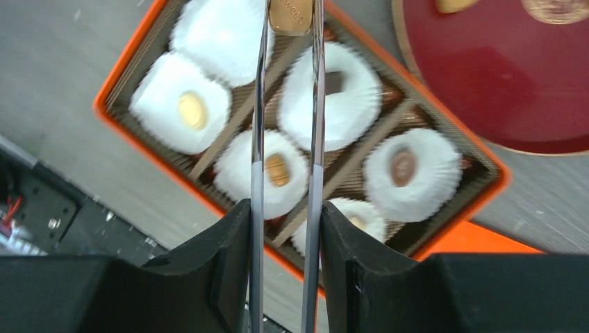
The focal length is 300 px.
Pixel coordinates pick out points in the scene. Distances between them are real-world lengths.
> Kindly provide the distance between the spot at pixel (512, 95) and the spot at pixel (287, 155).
roughly 22.2 centimeters
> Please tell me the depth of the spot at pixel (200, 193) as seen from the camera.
roughly 28.1 centimeters
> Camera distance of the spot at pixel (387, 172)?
roughly 29.7 centimeters
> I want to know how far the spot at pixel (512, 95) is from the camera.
roughly 28.2 centimeters
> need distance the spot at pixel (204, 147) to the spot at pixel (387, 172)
roughly 18.8 centimeters
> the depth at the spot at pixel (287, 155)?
roughly 30.4 centimeters
